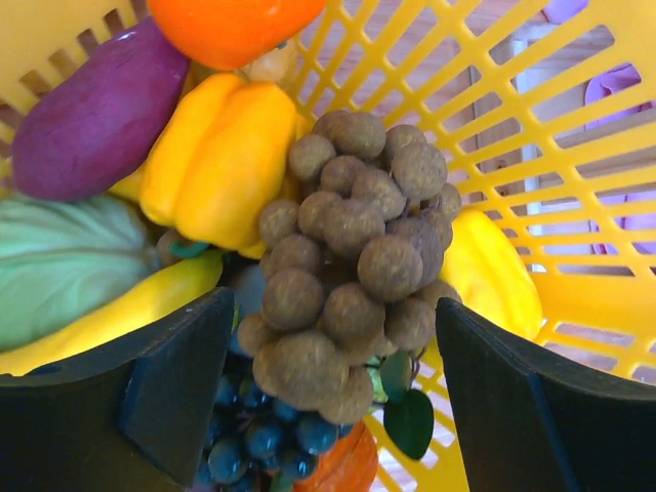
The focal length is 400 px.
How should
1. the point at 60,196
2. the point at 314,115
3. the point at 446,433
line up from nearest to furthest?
the point at 60,196 → the point at 446,433 → the point at 314,115

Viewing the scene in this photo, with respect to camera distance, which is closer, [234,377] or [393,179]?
[393,179]

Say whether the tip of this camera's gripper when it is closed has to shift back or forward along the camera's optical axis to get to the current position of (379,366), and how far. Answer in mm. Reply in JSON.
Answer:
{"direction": "forward", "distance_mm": 38}

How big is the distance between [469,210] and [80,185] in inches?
8.04

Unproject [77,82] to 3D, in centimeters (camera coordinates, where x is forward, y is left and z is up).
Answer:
(17.5, 11.4, 7.4)

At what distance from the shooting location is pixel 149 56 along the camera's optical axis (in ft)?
0.590

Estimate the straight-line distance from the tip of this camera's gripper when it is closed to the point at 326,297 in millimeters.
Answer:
6

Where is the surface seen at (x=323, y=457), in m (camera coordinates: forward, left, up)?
(0.198, 0.005, -0.104)

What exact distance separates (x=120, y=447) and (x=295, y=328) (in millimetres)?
74

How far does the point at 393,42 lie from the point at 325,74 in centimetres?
6.1

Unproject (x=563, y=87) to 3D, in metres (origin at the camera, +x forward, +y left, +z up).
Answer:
(0.149, -0.086, 0.061)

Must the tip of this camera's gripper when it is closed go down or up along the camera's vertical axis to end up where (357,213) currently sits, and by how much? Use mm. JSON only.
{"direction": "up", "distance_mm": 31}

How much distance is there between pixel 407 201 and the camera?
0.529ft

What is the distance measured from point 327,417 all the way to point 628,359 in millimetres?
144

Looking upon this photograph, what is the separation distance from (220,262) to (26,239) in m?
0.090

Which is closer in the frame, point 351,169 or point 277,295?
point 277,295

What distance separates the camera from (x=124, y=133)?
0.589 feet

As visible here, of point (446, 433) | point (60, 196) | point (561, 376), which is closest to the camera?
point (561, 376)

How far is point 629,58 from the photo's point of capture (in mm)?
126

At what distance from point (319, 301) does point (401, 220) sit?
1.78 inches

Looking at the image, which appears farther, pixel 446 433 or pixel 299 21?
pixel 446 433

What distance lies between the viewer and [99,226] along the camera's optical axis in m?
0.204

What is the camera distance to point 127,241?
0.212m

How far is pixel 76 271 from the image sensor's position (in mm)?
191

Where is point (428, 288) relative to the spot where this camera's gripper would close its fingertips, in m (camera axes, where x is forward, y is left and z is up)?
(0.020, -0.041, 0.002)

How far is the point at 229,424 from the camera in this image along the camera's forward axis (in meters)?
0.192

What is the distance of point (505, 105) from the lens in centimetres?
17.2
